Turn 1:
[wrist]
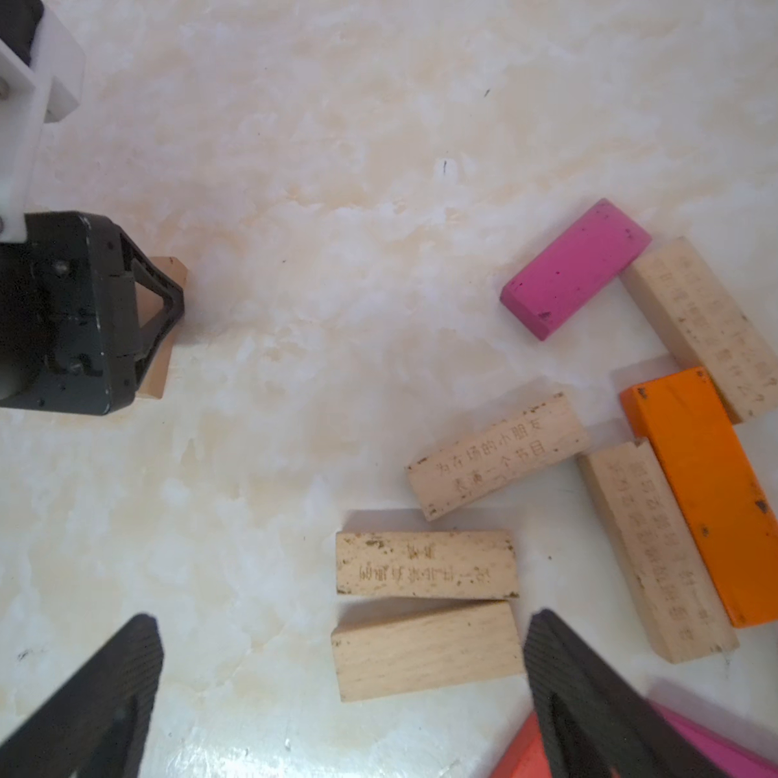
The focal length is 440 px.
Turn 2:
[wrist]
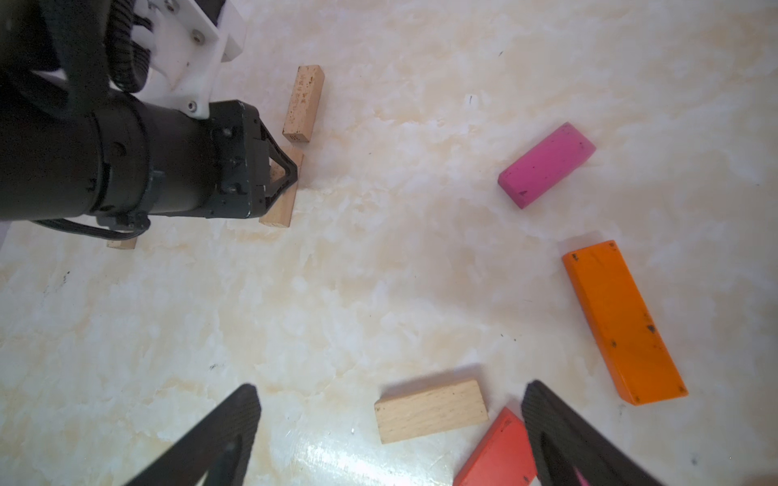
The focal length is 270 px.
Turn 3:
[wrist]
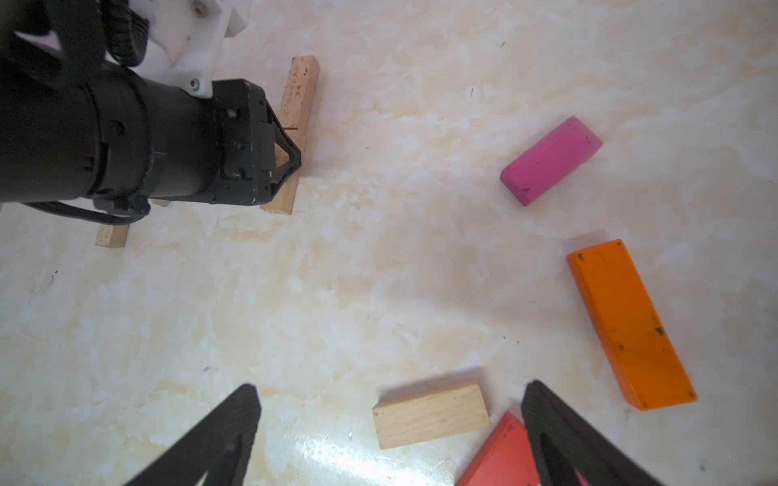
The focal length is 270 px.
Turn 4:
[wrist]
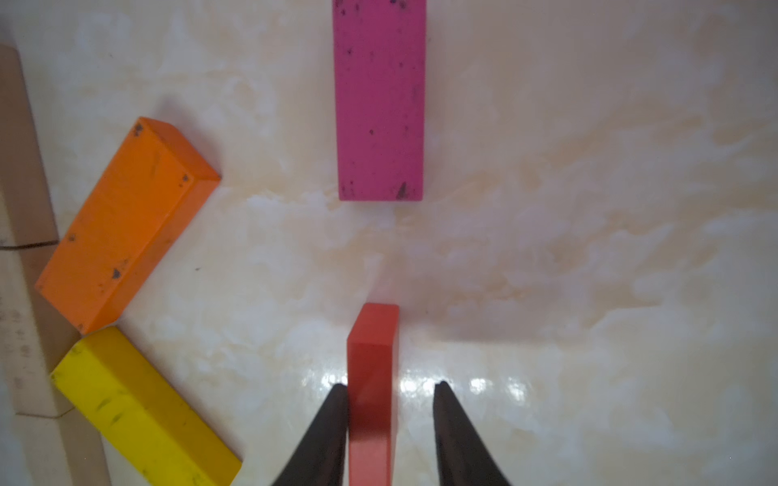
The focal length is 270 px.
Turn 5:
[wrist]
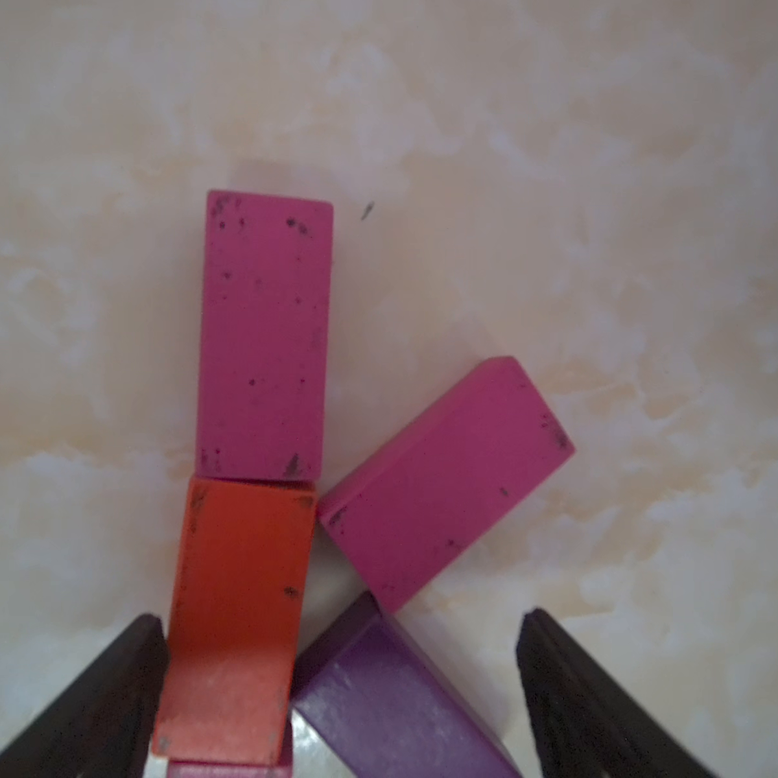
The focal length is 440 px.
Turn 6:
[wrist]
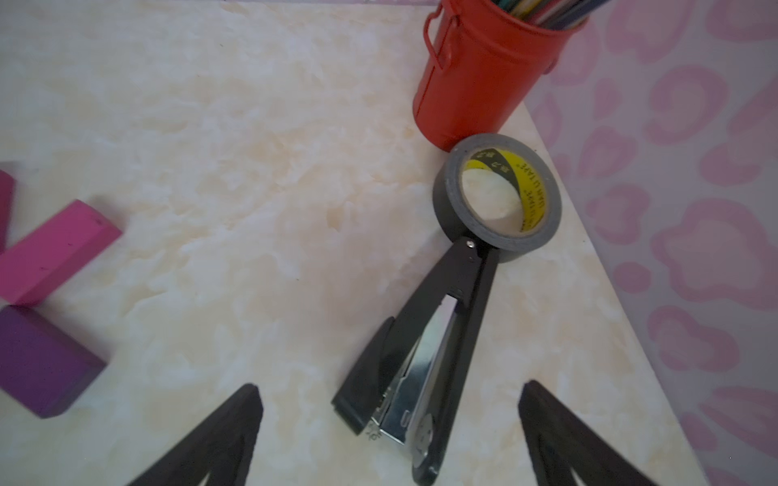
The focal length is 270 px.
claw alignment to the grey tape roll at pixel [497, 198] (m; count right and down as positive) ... [0.10, -0.01]
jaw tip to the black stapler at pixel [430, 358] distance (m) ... 0.09
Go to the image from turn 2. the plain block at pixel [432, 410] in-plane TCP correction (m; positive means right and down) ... [0.03, 0.09]
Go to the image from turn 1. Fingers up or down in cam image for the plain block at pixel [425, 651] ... down
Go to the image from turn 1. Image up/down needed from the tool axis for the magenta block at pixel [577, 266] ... up
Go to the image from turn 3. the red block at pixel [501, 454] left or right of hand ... right
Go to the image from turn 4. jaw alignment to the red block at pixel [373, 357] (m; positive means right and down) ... [0.00, -0.02]
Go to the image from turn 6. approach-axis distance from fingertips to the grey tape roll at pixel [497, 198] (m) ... 0.19
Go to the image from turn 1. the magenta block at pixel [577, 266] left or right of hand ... right
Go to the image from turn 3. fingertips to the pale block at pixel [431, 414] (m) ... 0.11
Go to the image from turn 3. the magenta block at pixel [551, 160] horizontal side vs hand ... right
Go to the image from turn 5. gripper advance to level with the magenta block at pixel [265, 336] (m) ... 0.03
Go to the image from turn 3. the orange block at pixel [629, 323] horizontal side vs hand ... right
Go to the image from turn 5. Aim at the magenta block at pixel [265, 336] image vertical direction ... up
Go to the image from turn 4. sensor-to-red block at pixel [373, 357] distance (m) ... 0.09
